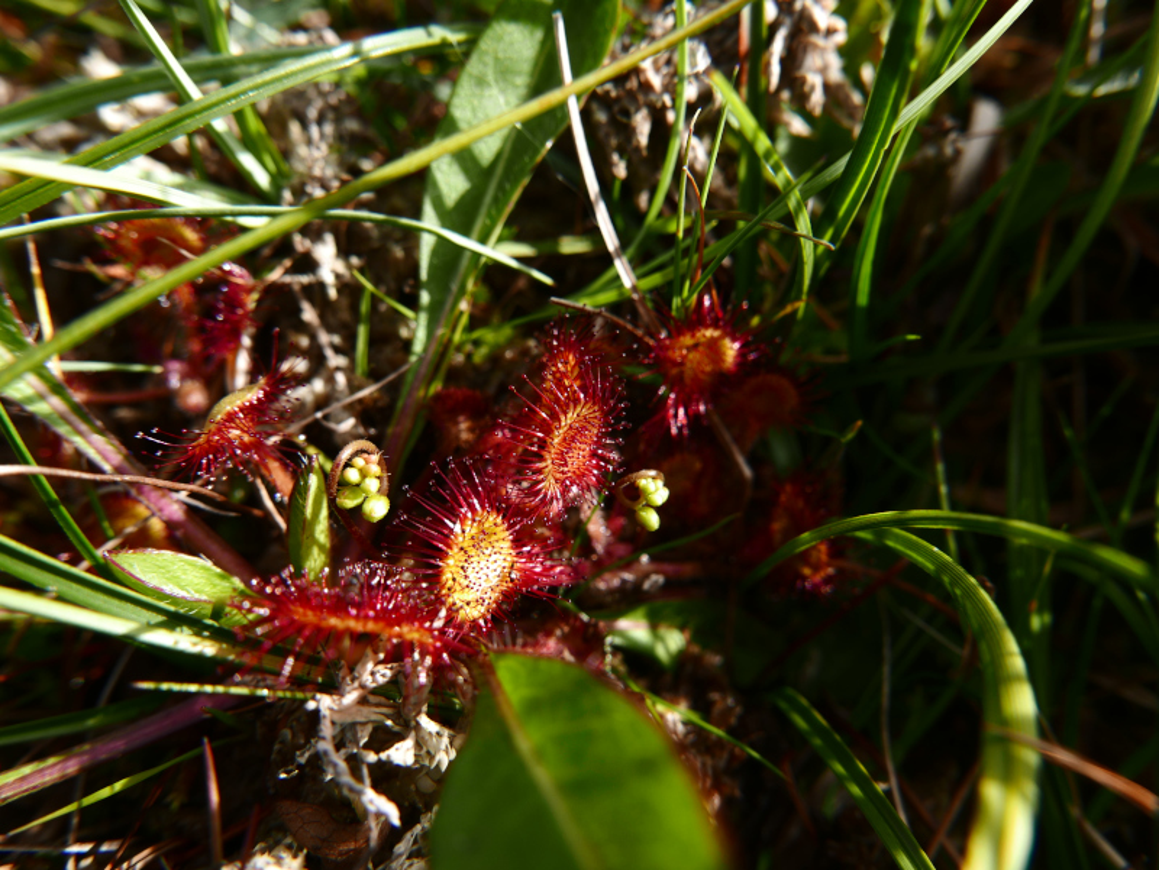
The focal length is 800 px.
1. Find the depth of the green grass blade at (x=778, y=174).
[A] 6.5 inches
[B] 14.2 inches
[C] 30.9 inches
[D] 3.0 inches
D
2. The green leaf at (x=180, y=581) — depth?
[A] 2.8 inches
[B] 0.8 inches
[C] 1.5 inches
A
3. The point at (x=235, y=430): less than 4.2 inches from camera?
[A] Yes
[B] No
A
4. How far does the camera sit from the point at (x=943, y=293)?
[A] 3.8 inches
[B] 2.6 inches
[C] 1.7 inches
A
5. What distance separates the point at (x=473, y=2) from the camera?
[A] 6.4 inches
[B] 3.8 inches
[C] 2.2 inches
B
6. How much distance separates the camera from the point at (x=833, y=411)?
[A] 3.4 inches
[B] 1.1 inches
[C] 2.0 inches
A
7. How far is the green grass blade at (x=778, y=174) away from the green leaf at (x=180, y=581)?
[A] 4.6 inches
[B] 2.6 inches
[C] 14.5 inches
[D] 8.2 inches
B
